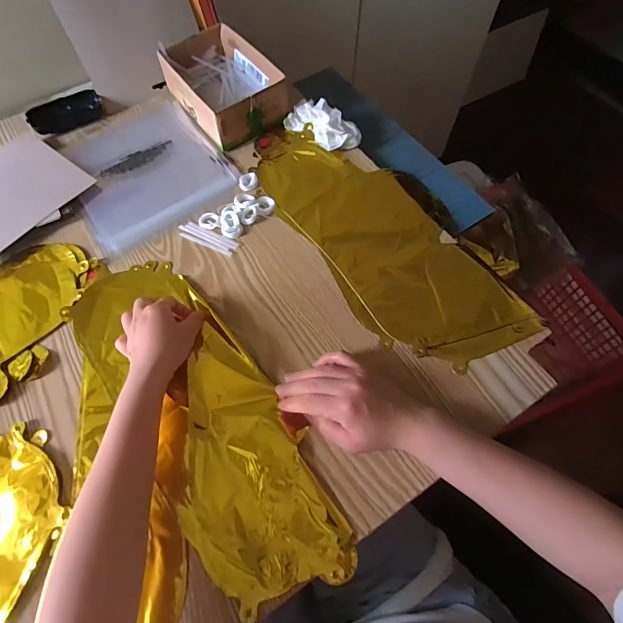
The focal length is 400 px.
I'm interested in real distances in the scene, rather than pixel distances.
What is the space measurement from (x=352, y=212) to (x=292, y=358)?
0.221m

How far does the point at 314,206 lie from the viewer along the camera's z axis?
551mm

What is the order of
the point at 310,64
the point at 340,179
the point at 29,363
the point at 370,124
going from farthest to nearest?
the point at 310,64, the point at 370,124, the point at 340,179, the point at 29,363

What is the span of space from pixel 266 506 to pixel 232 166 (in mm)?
448

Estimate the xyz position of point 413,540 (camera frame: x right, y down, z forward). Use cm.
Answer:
(12.3, 27.6, 51.5)

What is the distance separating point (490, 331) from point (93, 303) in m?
0.476

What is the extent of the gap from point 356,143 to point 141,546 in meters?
0.553

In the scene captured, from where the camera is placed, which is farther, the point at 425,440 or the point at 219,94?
the point at 219,94

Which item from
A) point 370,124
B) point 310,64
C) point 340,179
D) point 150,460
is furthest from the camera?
point 310,64

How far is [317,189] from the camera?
564 mm

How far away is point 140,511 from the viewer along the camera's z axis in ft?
1.118

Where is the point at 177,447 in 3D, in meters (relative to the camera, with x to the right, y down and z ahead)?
(-0.141, 0.141, 0.428)

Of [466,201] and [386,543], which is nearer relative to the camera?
[386,543]

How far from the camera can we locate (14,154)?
58.3 cm

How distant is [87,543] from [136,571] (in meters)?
0.049

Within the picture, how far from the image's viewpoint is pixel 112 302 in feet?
1.612

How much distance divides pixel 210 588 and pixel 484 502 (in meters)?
0.259

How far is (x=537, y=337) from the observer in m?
0.470

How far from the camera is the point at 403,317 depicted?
1.576 feet

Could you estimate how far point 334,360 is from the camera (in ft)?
1.391

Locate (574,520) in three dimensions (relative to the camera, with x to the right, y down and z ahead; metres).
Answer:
(0.216, 0.170, 0.354)

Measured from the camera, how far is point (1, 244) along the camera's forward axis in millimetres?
509

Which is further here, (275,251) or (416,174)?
(416,174)
